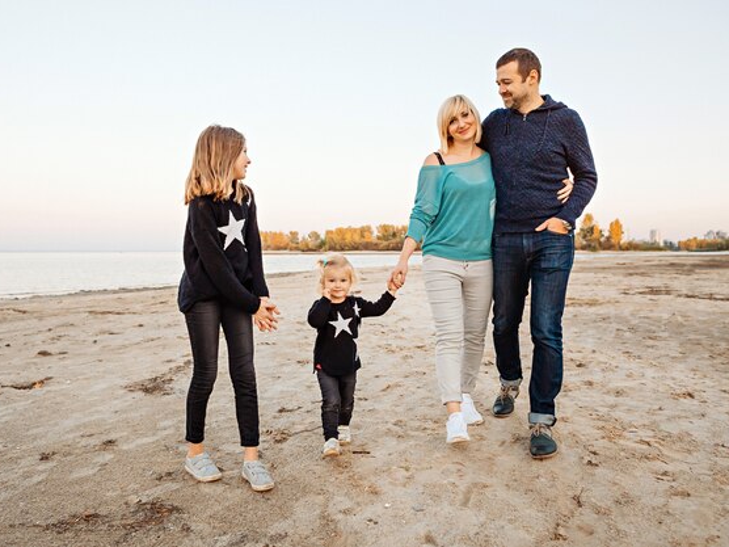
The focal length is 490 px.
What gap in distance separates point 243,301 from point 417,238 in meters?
1.29

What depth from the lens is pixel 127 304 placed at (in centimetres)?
1255

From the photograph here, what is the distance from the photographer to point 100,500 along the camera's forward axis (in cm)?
251

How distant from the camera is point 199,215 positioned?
8.72 ft

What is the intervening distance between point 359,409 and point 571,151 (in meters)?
2.42

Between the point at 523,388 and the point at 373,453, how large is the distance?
1.94 m

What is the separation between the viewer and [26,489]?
2.63 m

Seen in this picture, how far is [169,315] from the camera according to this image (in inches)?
388

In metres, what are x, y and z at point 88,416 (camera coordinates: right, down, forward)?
(-2.18, 1.13, 3.82)

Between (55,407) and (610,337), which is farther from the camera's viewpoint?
(610,337)

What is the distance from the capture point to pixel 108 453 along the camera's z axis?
3117mm

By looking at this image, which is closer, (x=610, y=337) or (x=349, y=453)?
(x=349, y=453)

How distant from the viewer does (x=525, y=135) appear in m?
3.21

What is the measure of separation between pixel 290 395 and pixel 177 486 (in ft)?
5.60

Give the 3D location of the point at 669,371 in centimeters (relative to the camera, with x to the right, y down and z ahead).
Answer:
(294, 95, 481)

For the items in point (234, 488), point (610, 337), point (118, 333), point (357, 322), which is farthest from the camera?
point (118, 333)

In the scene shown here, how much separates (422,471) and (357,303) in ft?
3.67

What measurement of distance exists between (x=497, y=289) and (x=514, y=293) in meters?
0.11

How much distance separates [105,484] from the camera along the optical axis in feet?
8.82

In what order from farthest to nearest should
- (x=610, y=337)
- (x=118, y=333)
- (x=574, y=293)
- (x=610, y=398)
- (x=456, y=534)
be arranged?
(x=574, y=293) → (x=118, y=333) → (x=610, y=337) → (x=610, y=398) → (x=456, y=534)

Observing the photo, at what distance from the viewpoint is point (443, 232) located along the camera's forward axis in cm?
335

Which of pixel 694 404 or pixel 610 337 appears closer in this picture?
pixel 694 404

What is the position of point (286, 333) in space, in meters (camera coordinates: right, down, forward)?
(-1.17, 0.90, 7.31)
